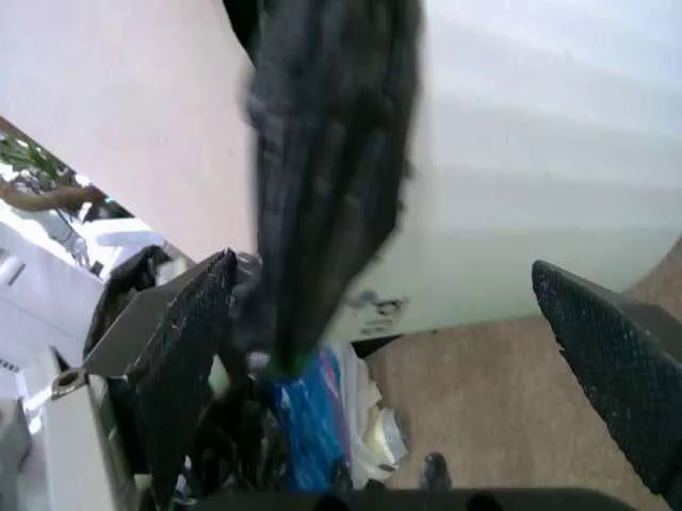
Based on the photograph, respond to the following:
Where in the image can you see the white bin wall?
(532, 213)

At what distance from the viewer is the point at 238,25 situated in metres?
0.376

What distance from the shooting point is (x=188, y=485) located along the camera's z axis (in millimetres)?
616

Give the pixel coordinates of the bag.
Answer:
(320,181)

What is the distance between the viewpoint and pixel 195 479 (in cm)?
61.6

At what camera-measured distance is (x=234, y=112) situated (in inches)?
21.79
